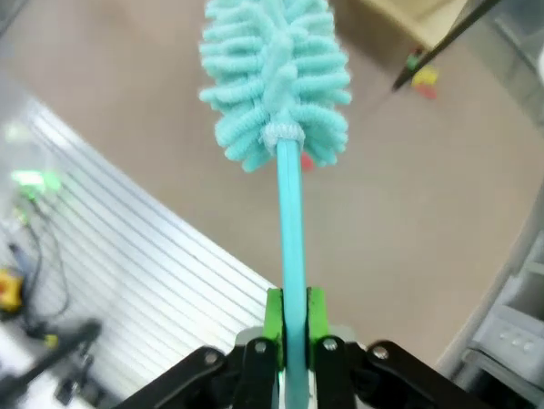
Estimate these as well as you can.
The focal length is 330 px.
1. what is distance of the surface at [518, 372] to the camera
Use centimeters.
Roughly 103.2 cm
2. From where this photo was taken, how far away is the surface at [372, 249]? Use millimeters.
Roughly 536 mm
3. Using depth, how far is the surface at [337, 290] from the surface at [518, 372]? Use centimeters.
Roughly 127.5 cm
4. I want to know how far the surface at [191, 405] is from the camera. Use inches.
Roughly 3.3 in
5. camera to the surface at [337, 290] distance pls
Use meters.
Roughly 0.535 m
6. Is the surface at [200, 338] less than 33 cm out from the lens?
Nope
